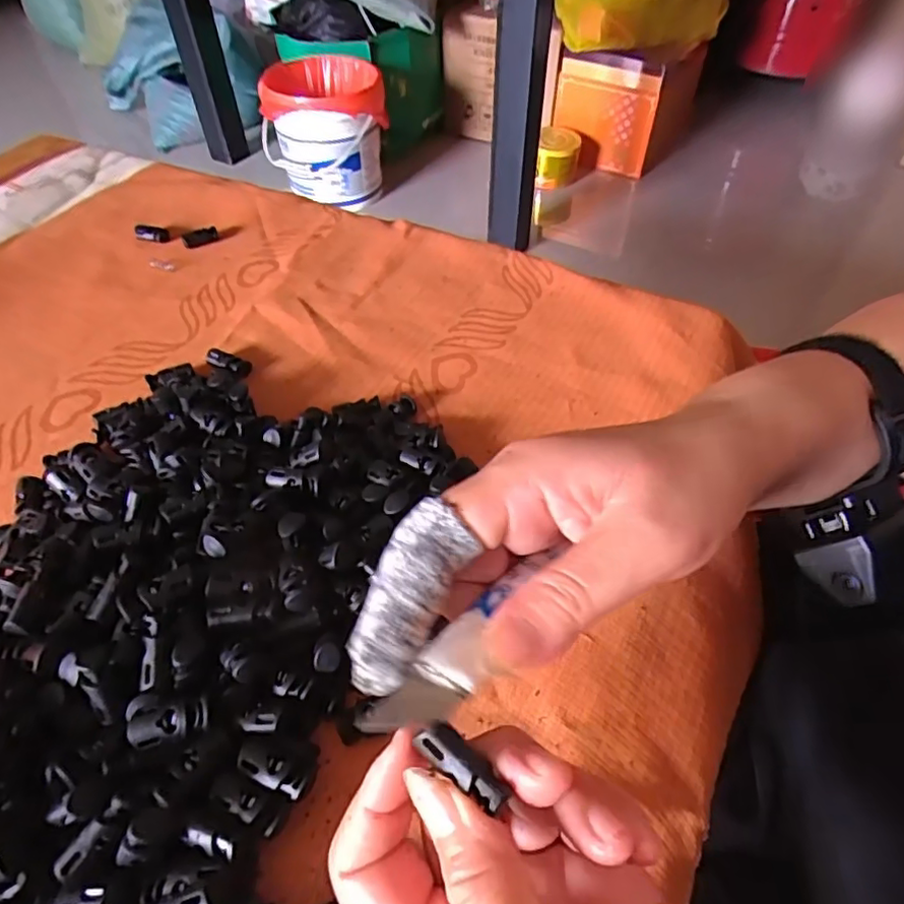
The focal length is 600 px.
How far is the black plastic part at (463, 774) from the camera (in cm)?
15.1
